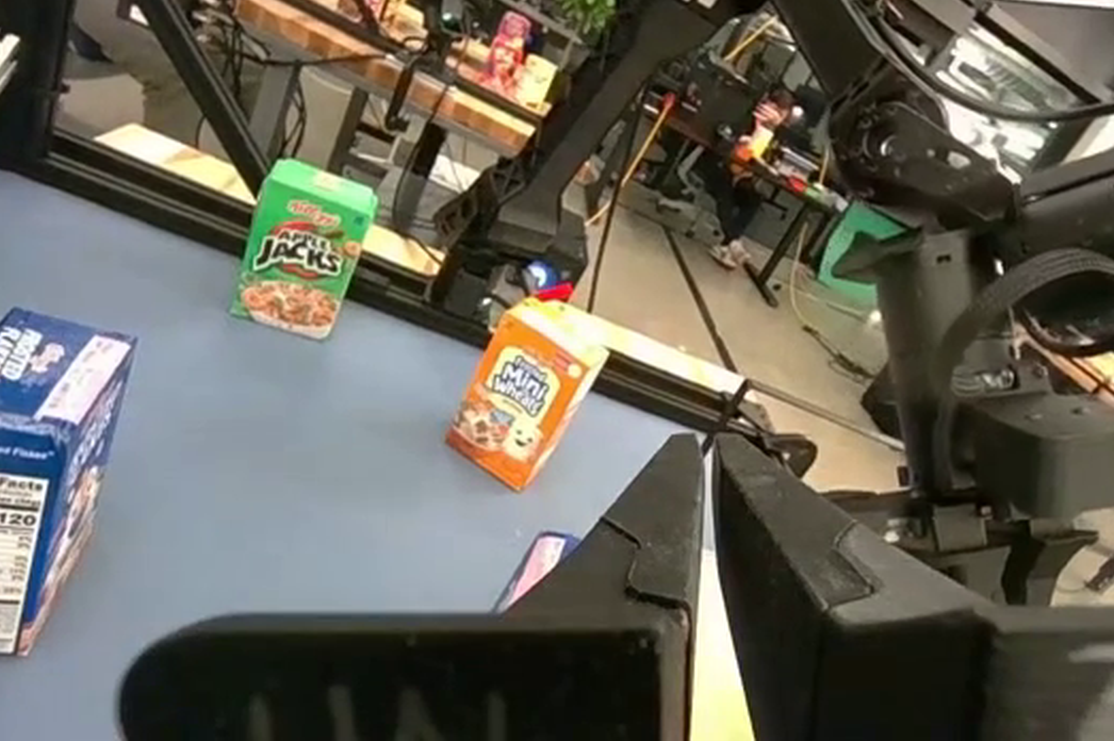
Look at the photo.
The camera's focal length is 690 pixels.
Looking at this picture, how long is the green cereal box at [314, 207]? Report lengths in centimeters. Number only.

12.9

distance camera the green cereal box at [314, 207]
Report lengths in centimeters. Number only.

52.6

